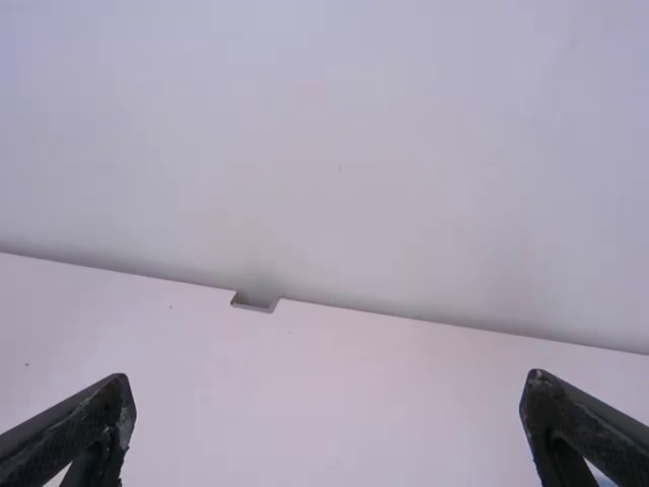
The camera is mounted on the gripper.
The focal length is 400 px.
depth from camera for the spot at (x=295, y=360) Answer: approx. 18.9 in
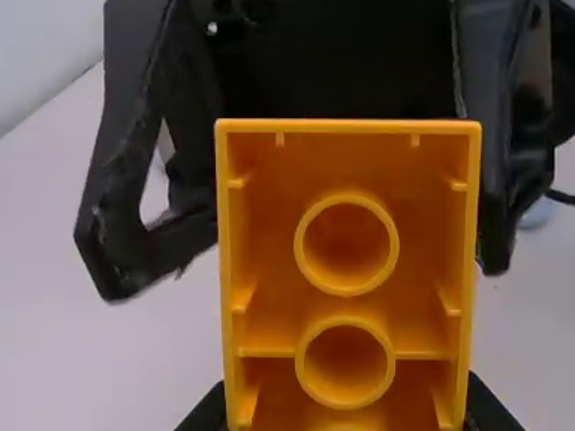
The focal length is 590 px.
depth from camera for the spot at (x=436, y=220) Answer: approx. 3.2 in
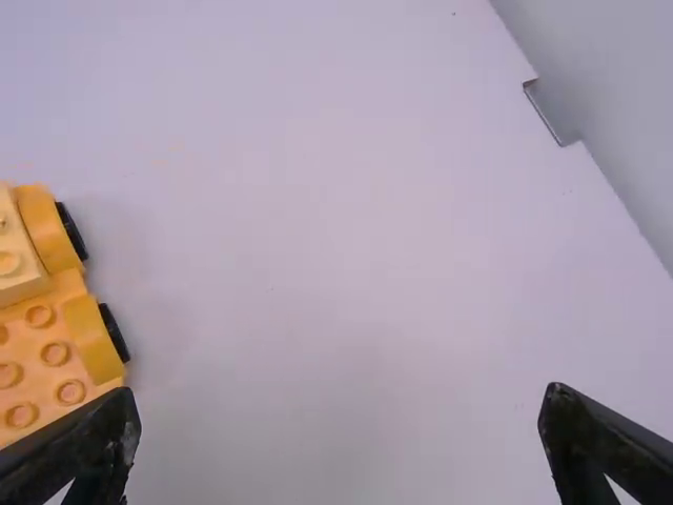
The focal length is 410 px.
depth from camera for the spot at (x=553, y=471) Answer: approx. 3.5 in
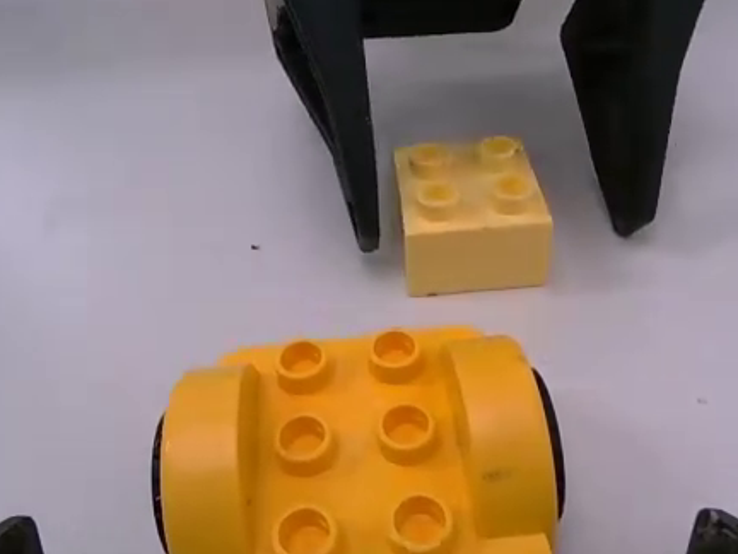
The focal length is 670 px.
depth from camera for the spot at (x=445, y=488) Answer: approx. 4.0 in
